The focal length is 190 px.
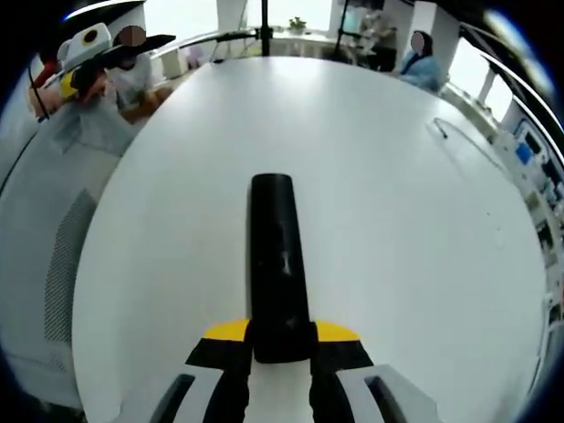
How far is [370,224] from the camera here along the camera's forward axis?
0.540ft

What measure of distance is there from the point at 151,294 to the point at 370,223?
0.666 ft

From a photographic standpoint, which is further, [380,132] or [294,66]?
[294,66]

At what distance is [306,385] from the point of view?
9.2 cm

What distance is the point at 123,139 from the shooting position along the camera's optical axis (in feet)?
0.741

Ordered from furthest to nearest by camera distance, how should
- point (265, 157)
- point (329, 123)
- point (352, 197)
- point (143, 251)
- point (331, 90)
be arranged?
point (331, 90)
point (329, 123)
point (265, 157)
point (352, 197)
point (143, 251)

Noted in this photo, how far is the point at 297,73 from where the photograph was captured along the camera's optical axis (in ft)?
1.336

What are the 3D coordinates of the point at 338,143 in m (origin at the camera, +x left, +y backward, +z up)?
(-0.071, -0.229, 0.088)

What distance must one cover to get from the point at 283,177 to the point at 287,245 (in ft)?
0.209

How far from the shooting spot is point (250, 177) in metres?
0.190

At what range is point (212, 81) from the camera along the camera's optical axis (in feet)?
1.219

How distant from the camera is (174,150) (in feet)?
0.710

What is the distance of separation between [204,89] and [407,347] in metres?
0.524

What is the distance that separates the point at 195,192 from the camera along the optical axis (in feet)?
0.583

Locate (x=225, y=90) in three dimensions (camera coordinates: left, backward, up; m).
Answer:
(0.112, -0.328, 0.250)

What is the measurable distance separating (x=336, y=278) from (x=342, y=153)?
0.489 ft

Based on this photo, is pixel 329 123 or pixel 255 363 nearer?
pixel 255 363

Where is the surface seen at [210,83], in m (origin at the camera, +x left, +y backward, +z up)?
(0.167, -0.364, 0.310)

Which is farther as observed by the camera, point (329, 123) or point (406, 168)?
point (329, 123)

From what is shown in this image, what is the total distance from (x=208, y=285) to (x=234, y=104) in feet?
0.939

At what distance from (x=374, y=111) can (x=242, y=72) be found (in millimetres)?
347

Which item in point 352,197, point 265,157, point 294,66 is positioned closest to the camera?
point 352,197

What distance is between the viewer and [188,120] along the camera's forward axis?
0.259 m
